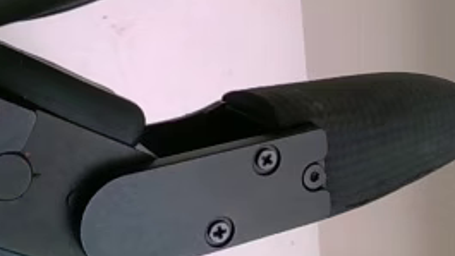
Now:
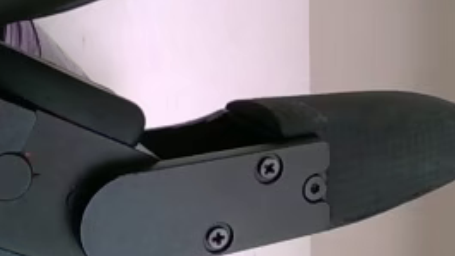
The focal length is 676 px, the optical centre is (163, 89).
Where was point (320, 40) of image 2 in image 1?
[317, 60]
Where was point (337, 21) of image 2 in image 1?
[333, 41]
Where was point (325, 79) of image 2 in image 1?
hidden
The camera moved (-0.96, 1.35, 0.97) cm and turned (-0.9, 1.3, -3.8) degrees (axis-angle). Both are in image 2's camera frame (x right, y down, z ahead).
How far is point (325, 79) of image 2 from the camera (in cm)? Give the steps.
Match in image 1: hidden, so can't triangulate
Depth ~ 47.6 cm
